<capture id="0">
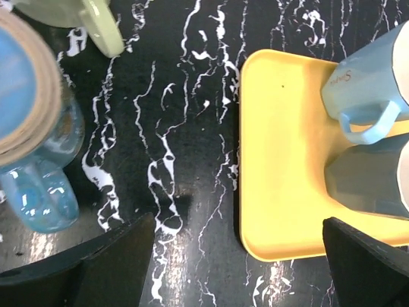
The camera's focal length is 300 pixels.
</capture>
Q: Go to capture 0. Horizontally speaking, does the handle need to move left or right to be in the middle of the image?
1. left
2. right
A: 1
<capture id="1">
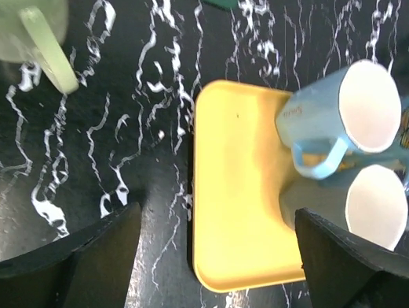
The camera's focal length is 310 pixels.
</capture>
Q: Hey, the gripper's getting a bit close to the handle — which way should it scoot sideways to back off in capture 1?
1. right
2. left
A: 1
